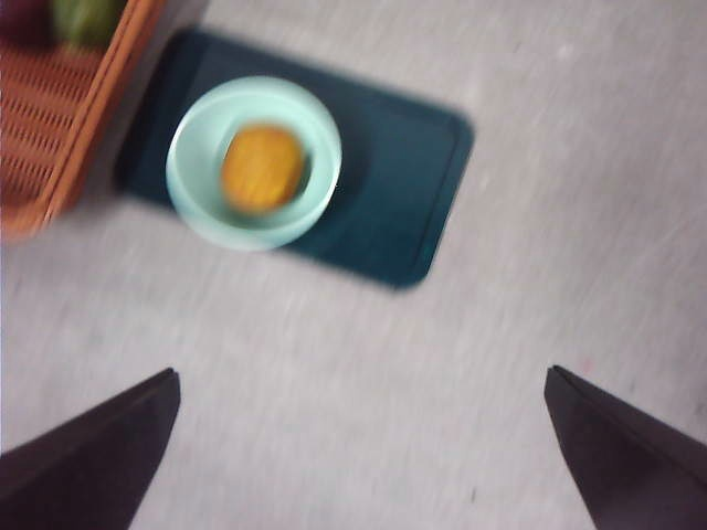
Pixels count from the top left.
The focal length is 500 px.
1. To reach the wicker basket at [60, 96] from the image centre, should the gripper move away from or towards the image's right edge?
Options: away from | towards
away from
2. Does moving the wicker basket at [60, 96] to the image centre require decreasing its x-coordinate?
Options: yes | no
no
